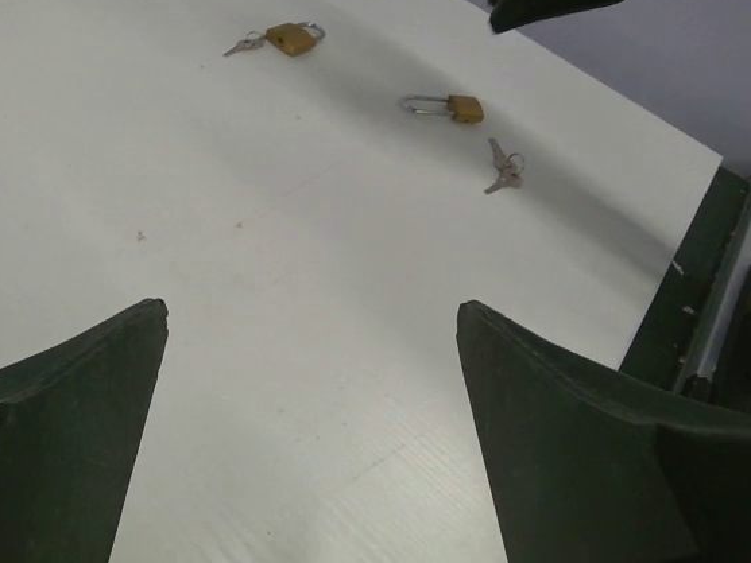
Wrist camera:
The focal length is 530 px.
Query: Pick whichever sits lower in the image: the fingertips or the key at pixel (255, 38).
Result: the fingertips
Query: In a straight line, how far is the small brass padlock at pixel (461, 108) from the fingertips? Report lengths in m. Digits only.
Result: 0.37
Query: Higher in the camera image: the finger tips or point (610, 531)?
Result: the finger tips
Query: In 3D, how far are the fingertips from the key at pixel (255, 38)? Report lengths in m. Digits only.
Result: 0.40
